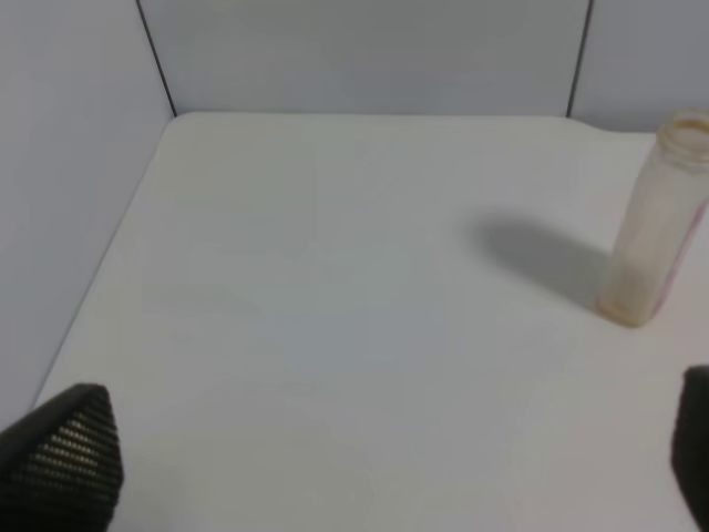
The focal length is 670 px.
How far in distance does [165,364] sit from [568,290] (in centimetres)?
28.2

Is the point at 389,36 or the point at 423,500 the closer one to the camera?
the point at 423,500

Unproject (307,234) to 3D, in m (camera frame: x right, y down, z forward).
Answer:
(-0.037, -0.022, 0.537)

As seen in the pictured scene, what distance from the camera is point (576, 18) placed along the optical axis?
58.7 cm

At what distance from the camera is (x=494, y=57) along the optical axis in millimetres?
628

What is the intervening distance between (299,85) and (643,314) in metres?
0.39

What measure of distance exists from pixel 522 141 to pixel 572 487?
35.8 cm

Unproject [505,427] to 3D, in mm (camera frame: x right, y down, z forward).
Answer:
(90, 97, 398)

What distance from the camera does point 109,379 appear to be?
429 millimetres

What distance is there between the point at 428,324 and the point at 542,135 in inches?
10.85

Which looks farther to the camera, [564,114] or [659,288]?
[564,114]

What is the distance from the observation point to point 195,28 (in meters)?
0.64

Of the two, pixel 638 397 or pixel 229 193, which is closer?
pixel 638 397

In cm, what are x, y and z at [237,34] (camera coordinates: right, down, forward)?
(-10.9, -21.3, 63.7)

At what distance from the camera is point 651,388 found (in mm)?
416

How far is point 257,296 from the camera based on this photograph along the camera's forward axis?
0.48m

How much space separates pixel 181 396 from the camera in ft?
1.37

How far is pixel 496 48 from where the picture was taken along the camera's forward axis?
2.034 ft

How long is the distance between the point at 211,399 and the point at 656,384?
0.27m

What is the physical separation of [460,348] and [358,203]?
0.17m

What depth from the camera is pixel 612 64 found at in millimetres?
618
